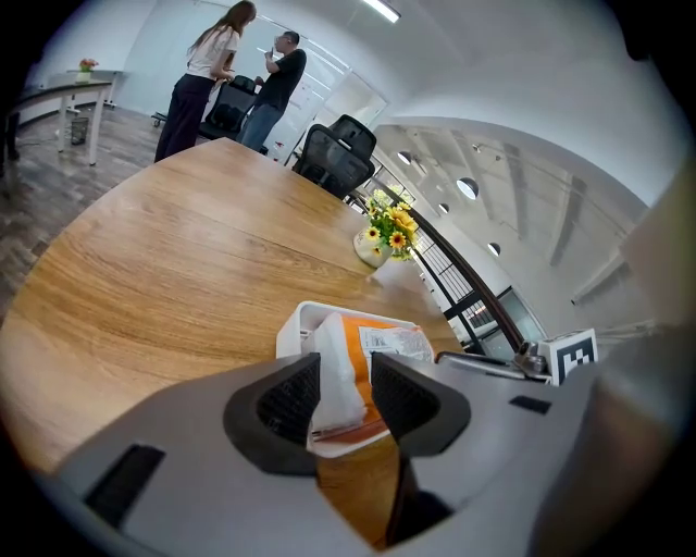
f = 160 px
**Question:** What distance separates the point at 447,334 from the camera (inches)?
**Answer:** Roughly 19.7 inches

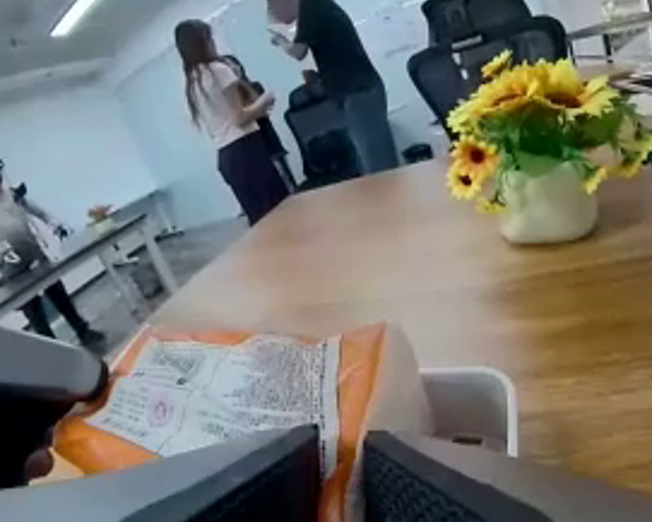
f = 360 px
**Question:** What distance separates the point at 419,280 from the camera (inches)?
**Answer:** Roughly 13.8 inches

